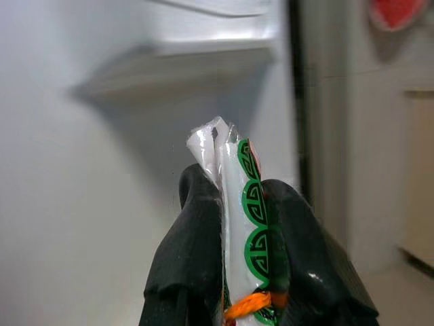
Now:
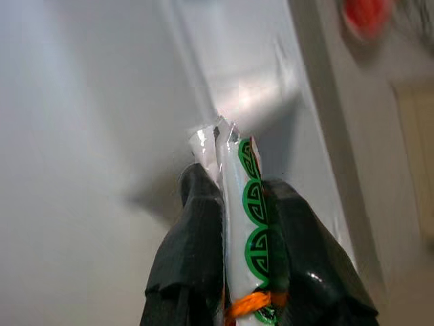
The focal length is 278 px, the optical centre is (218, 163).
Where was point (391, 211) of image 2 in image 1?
[386, 207]
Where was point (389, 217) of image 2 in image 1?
[382, 212]
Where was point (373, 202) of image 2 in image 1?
[370, 193]
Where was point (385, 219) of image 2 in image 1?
[378, 213]
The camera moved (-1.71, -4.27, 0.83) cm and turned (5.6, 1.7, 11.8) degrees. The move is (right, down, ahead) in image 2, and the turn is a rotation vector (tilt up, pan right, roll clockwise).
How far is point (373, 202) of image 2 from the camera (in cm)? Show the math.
In image 1: (370, 193)
Lens distortion: small
Without the rotation = (370, 193) rotated by (-5.6, -1.7, -11.8) degrees = (367, 189)
Shift in y = 189 − 202 = -13 px
Pixels from centre = 189 − 163 = 26 px
Depth = (focal length × move down − pixels from centre × move ahead) / shift = (278 × (-4.27) − 26 × 0.83) / (-13) = (-1187.06 − 21.58) / (-13) = -1208.64 / (-13) = 93.0 cm
